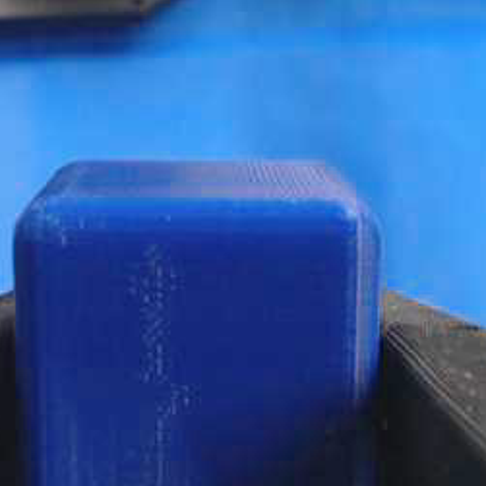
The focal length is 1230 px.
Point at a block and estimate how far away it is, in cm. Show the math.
Location: (200, 357)
Opposite edges: (16, 362), (376, 362)
Span in the image = 376 - 16 = 360 px
Actual span ≈ 3.8 cm
Depth = focal length × actual span / span in the image = 1230 × 3.8 / 360 = 13.0 cm
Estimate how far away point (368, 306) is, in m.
0.130
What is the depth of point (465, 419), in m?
0.109
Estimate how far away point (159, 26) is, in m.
0.624
